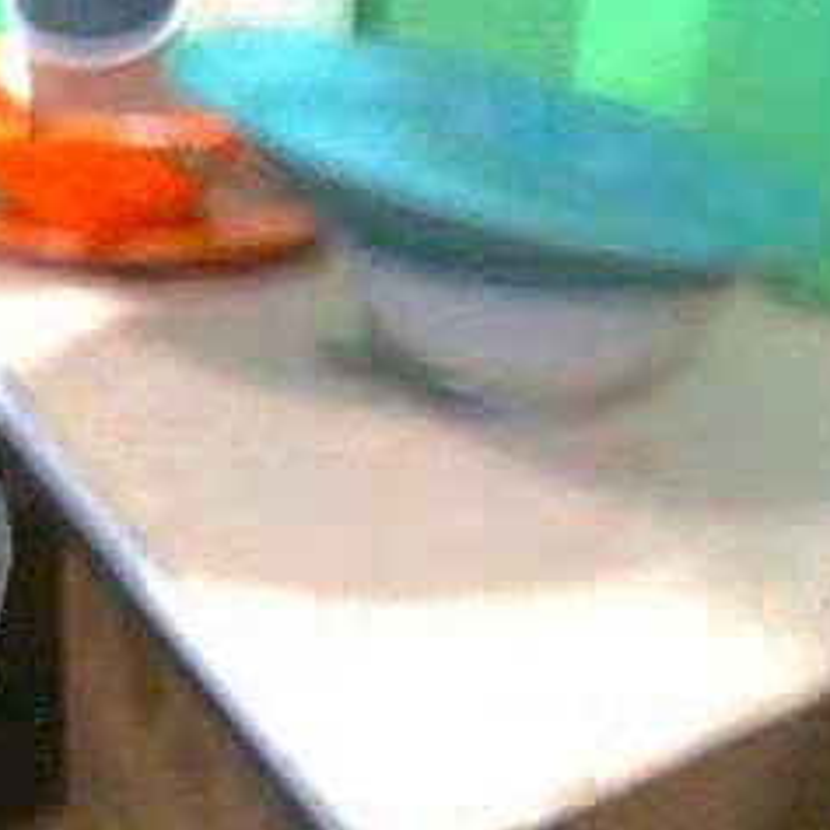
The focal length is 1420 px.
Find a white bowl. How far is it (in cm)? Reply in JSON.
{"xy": [530, 344], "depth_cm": 44.7}
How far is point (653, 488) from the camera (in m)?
0.45
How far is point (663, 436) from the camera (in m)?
0.48
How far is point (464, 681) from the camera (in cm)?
35.3
